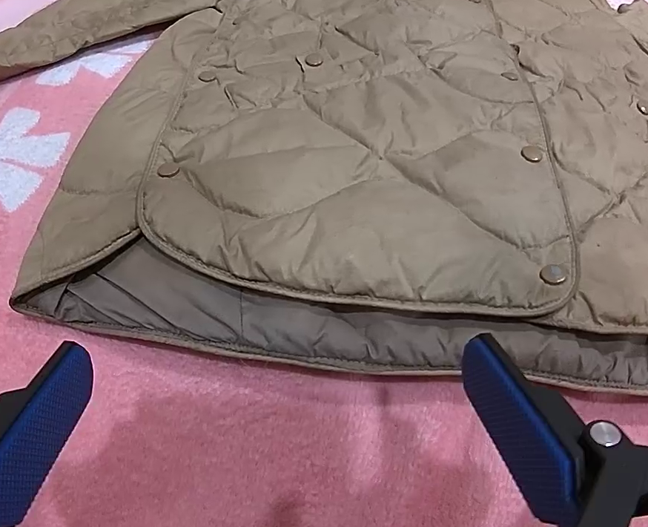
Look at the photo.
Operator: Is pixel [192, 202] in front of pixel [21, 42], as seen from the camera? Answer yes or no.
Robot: Yes.
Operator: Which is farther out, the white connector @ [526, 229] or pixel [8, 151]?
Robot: I don't see a white connector.
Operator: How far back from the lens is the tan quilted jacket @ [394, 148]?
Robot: 9.5 in.
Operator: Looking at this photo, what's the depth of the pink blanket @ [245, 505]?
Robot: 6.7 in.
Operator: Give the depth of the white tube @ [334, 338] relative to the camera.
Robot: There isn't a white tube in this view.
